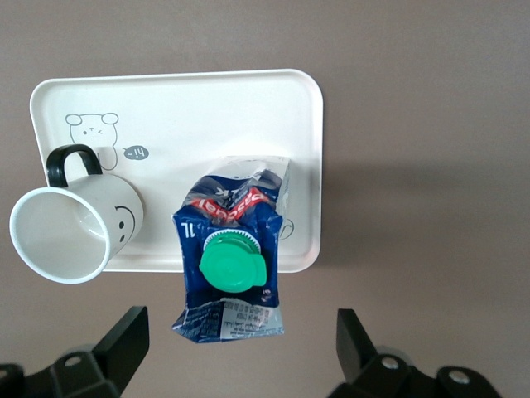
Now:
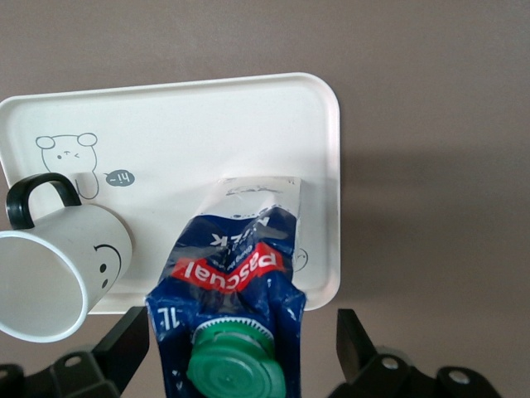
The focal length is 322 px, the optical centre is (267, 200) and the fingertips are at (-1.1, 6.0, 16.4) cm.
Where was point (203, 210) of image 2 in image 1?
[209, 172]
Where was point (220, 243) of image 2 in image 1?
[223, 193]
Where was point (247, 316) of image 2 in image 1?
[242, 229]
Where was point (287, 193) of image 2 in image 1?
[277, 164]
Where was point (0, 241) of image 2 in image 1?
[41, 196]
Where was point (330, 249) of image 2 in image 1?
[313, 220]
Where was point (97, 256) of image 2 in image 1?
[117, 214]
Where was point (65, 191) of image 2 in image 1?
[89, 161]
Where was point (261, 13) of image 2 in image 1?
[261, 19]
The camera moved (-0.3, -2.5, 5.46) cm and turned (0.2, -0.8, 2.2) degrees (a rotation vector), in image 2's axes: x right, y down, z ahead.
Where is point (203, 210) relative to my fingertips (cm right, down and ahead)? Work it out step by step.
Same point in image 1: (209, 172)
Lens distortion: small
Without the rotation = (209, 172) rotated by (-0.2, 0.8, -2.2) degrees = (213, 175)
Shift in y = 175 - 210 = -35 px
Pixels from centre = 175 - 200 = -25 px
Depth = (focal length · move down - pixels from centre · move ahead) / shift = (322 · (-2.5) - (-25) · 5.46) / (-35) = (-805 - (-136.5)) / (-35) = -668.5 / (-35) = 19.1 cm
Right of the camera = (x - centre x) · depth / focal length = (203 - 267) · 19.1 / 322 = -3.8 cm
Down from the camera = (y - centre y) · depth / focal length = (210 - 200) · 19.1 / 322 = 0.6 cm
Offset = (right, down, depth) - fingertips = (-3.8, 0.6, 19.1) - (-1.1, 6.0, 16.4) = (-2.7, -5.4, 2.7) cm
Between the fingers? no
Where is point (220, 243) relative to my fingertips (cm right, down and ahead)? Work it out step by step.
Same point in image 1: (223, 193)
Lens distortion: small
Without the rotation = (223, 193) rotated by (-0.2, 0.8, -2.2) degrees = (227, 196)
Shift in y = 196 - 243 = -47 px
Pixels from centre = 196 - 200 = -4 px
Depth = (focal length · move down - pixels from centre · move ahead) / shift = (322 · (-2.5) - (-4) · 5.46) / (-47) = (-805 - (-21.84)) / (-47) = -783.16 / (-47) = 16.7 cm
Right of the camera = (x - centre x) · depth / focal length = (220 - 267) · 16.7 / 322 = -2.4 cm
Down from the camera = (y - centre y) · depth / focal length = (243 - 200) · 16.7 / 322 = 2.2 cm
Offset = (right, down, depth) - fingertips = (-2.4, 2.2, 16.7) - (-1.1, 6.0, 16.4) = (-1.3, -3.8, 0.3) cm
Between the fingers? no
